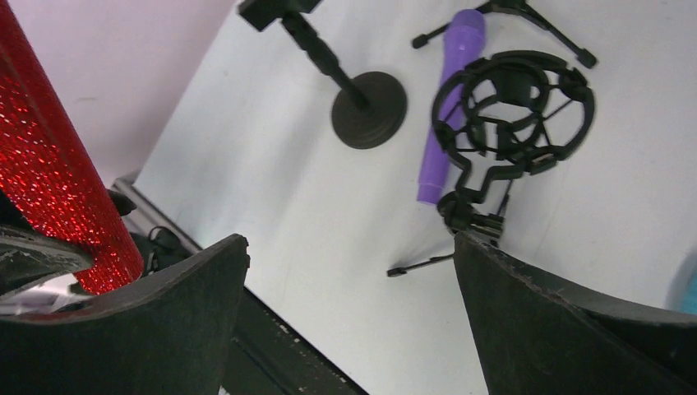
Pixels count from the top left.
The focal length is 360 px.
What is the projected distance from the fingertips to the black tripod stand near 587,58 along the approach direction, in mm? 266 millimeters
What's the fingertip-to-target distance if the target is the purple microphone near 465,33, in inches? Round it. 14 inches
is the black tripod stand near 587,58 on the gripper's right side yes
